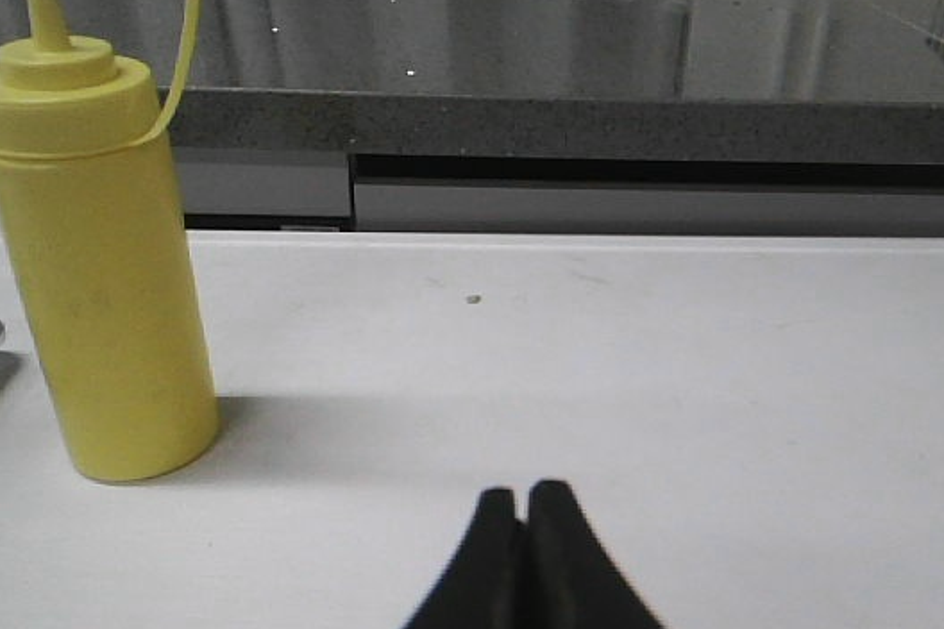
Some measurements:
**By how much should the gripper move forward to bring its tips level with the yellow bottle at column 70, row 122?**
19.8 cm

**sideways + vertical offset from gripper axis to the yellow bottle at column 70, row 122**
left: 15.5 cm, up: 2.6 cm

